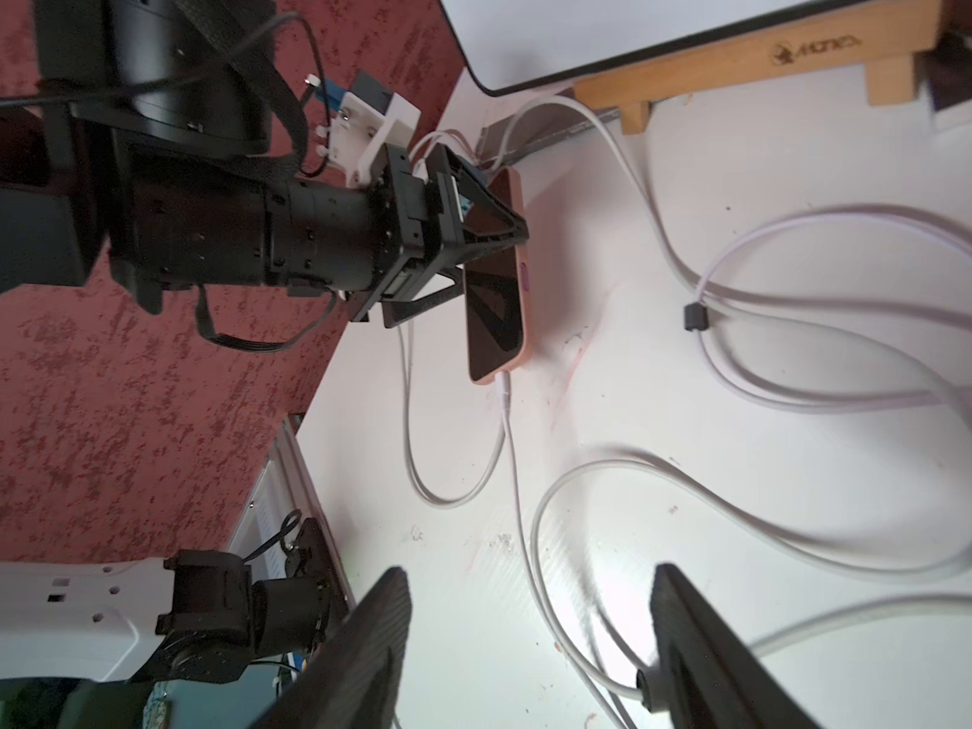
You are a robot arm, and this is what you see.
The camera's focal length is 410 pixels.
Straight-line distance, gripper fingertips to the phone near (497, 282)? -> 22.4 cm
